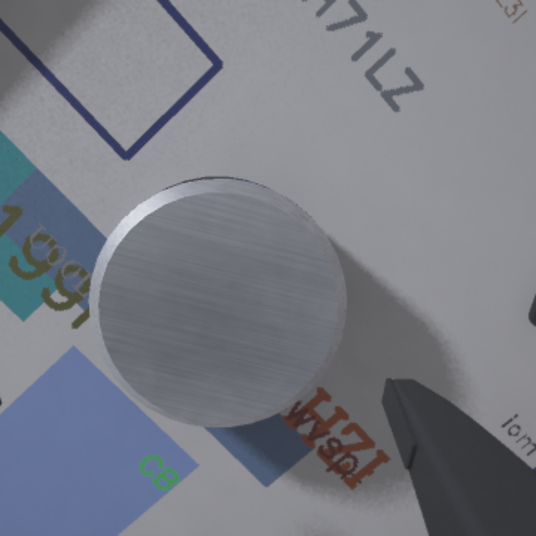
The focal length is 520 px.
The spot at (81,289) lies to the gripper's left.
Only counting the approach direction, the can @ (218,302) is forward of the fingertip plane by 1.3 inches.
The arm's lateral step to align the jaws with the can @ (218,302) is 0.3 inches right.
